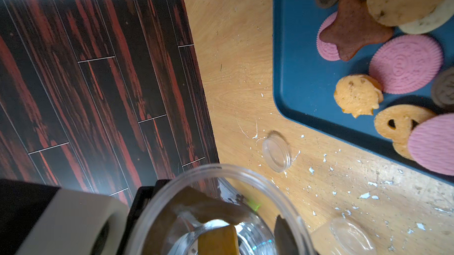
> If each object's y is its pixel distance from the top edge of the image, which is farther from zero, the yellow cookie at (398, 4) or the orange cookie at (358, 93)?
The orange cookie.
> Reading the image from its top edge downward, does the yellow cookie at (398, 4) come after the orange cookie at (358, 93)?
No.
> Which word, right or left, makes 'the orange cookie at (358, 93) is not to the ___ of the gripper' true from the camera's view?
Left.
> If you swept your gaze across the photo from one side edge to the other, which edge, right or left, should you start from to reach the orange cookie at (358, 93) as late as possible?
Left.
